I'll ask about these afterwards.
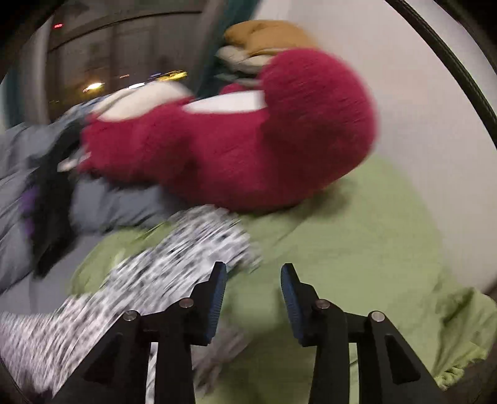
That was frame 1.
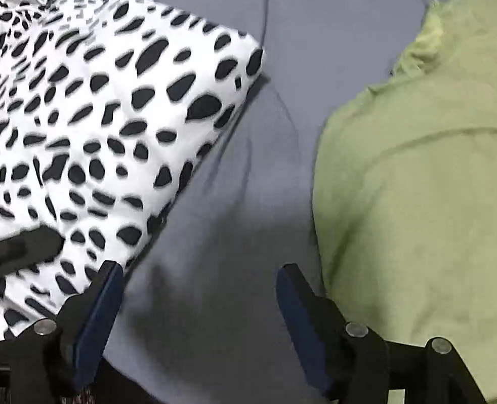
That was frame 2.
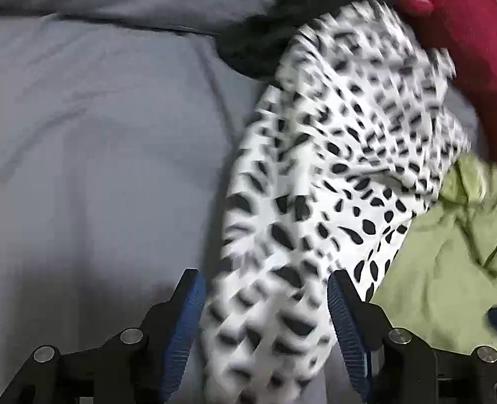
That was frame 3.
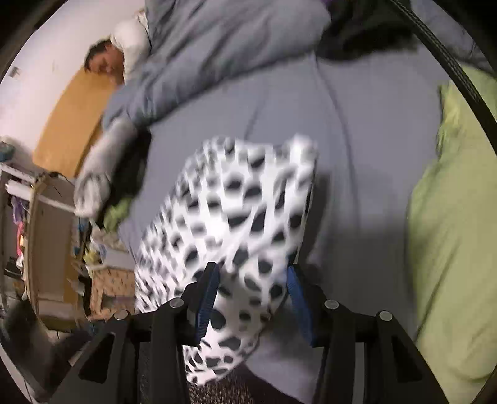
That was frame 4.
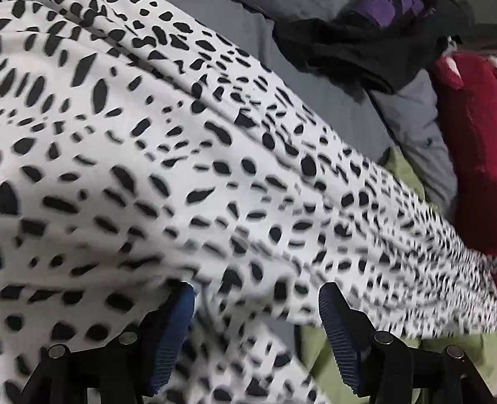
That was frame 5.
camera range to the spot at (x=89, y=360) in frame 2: 7 centimetres
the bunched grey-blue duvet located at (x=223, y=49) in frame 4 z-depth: 24 centimetres
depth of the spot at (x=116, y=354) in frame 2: 18 centimetres
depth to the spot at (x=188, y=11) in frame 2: 22 centimetres
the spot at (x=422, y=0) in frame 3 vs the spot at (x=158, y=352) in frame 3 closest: the spot at (x=158, y=352) in frame 3
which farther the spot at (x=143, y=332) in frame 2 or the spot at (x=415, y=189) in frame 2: the spot at (x=143, y=332) in frame 2
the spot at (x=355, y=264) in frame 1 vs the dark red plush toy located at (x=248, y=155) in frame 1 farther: the dark red plush toy located at (x=248, y=155) in frame 1
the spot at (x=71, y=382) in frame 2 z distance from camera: 6 centimetres
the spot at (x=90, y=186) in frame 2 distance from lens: 17 centimetres
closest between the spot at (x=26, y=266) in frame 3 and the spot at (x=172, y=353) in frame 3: the spot at (x=172, y=353) in frame 3
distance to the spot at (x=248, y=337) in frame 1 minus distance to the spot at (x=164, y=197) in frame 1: -23 centimetres
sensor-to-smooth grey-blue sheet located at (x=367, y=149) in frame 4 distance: 15 centimetres
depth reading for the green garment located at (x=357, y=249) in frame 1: 19 centimetres
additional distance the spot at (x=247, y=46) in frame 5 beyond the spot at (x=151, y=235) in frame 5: 9 centimetres
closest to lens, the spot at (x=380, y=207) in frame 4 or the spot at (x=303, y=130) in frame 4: the spot at (x=380, y=207) in frame 4
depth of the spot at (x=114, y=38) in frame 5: 11 centimetres
